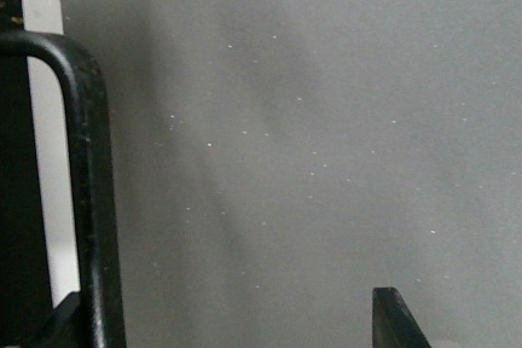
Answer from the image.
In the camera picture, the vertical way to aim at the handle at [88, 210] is up.
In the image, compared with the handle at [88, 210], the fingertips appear lower.
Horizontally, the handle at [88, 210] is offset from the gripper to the left.
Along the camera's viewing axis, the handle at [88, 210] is 13.0 cm out.
